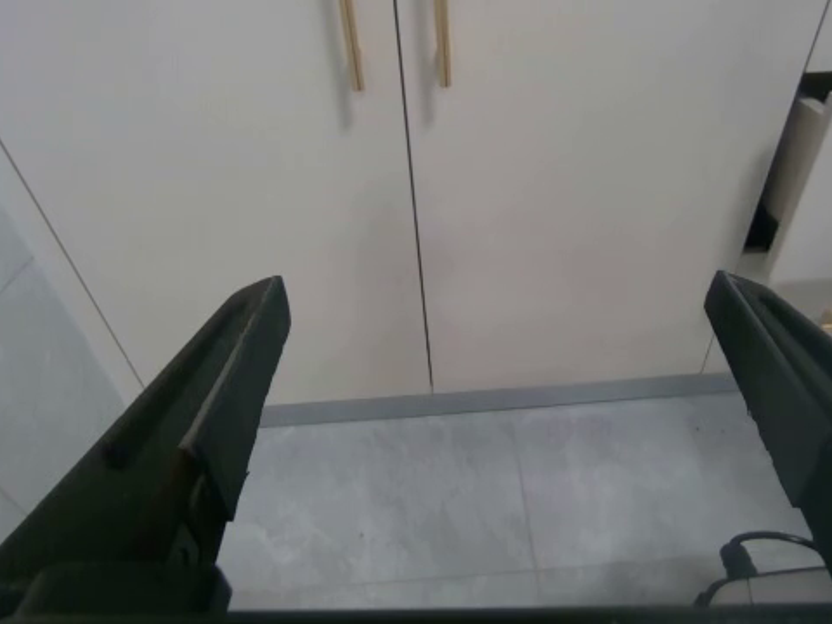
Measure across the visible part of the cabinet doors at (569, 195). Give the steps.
Actual span ~ 40.9 cm
Endpoints: (416, 195), (758, 195)
Span in the image = 758 - 416 = 342 px
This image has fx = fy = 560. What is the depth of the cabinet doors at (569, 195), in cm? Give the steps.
Distance from the camera = focal length * actual span / span in the image = 560 * 40.9 / 342 = 67.0 cm
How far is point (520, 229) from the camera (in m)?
0.675
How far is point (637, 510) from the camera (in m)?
0.825
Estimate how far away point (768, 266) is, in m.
0.721
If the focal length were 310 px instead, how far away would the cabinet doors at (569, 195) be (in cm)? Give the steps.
Distance from the camera = focal length * actual span / span in the image = 310 * 40.9 / 342 = 37.1 cm
